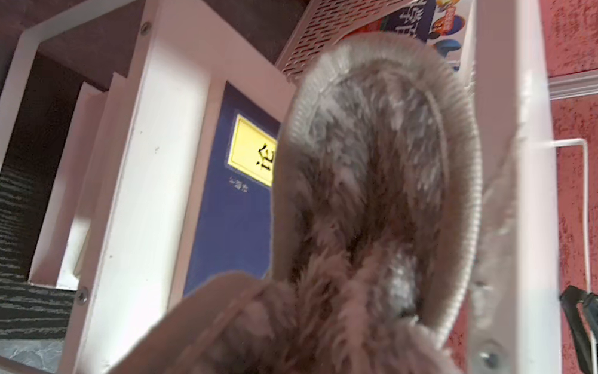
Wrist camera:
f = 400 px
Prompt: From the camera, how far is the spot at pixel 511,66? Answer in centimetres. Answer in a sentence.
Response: The range from the camera to the spot at pixel 511,66 is 11 centimetres.

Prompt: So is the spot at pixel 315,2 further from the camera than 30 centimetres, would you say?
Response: yes

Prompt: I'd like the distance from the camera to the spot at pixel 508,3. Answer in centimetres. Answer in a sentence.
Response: Measured from the camera, the spot at pixel 508,3 is 11 centimetres away.

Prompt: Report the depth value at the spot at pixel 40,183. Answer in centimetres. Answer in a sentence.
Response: The spot at pixel 40,183 has a depth from the camera of 33 centimetres.

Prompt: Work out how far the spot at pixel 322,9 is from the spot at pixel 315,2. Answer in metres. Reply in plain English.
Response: Straight-line distance, the spot at pixel 322,9 to the spot at pixel 315,2: 0.03 metres.

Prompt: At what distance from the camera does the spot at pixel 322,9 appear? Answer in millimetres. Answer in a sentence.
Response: The spot at pixel 322,9 is at a depth of 634 millimetres.

